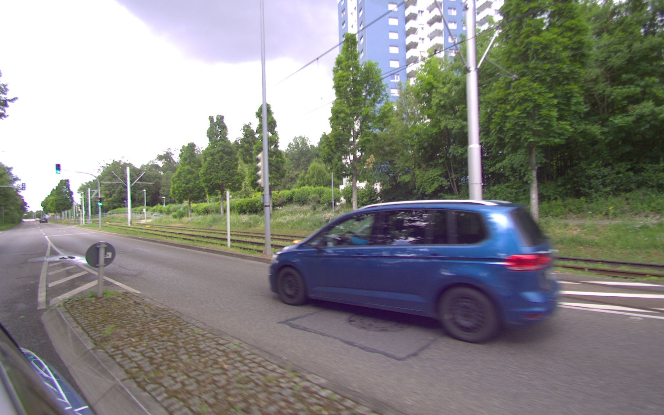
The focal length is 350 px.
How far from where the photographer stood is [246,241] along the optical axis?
2000 centimetres

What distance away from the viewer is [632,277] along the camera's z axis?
10.1ft

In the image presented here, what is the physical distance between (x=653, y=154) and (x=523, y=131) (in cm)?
758

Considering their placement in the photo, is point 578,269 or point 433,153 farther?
point 433,153

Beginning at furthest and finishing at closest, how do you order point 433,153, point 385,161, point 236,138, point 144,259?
point 236,138 > point 385,161 > point 433,153 > point 144,259

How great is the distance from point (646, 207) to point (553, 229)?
1504 centimetres

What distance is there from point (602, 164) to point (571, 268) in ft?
52.7

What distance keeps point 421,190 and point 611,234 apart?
19300mm

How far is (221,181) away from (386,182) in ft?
59.4

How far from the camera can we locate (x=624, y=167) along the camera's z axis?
14937 millimetres

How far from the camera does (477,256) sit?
12.5 ft

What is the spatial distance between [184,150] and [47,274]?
1445 inches

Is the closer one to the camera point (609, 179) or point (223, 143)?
point (609, 179)

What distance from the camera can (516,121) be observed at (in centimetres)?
1212

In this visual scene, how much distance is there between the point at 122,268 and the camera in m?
10.2

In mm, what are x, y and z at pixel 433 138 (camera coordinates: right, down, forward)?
(6448, -4032, 20942)

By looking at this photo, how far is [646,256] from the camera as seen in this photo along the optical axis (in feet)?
10.2

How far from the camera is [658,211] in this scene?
1382 centimetres

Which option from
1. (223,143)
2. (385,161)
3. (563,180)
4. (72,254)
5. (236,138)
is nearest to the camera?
(72,254)

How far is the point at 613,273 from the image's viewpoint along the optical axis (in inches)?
125

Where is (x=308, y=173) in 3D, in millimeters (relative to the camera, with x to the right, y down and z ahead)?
(-3604, -6339, 68165)

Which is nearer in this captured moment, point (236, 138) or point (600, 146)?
point (600, 146)

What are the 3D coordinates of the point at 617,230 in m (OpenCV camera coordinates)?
(2.72, 0.22, 3.22)
